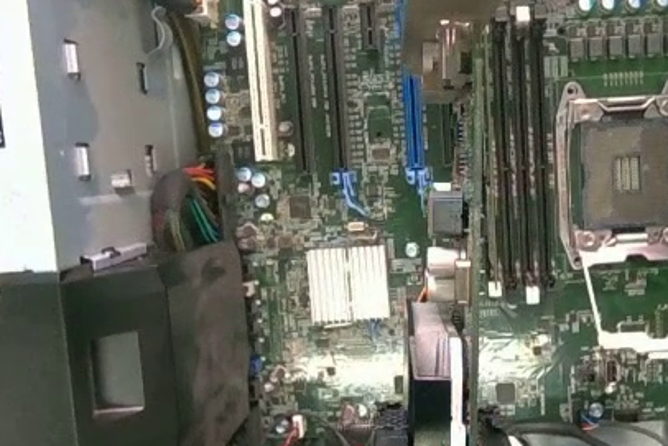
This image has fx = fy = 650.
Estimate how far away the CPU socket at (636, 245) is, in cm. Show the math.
Actual size ≈ 13.8 cm
Endpoints: (619, 98), (649, 355)
Size in the image = sqrt((649 - 619)^2 + (355 - 98)^2) = 259 px
Distance = focal length * actual size / size in the image = 650 * 13.8 / 259 = 34.6 cm
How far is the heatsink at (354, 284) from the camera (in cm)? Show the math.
Actual size ≈ 4.4 cm
Endpoints: (310, 287), (387, 282)
Size in the image = sqrt((387 - 310)^2 + (287 - 282)^2) = 77 px
Distance = focal length * actual size / size in the image = 650 * 4.4 / 77 = 37.1 cm
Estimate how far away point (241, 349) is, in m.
0.340
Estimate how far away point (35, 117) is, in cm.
22.0
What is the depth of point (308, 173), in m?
0.360
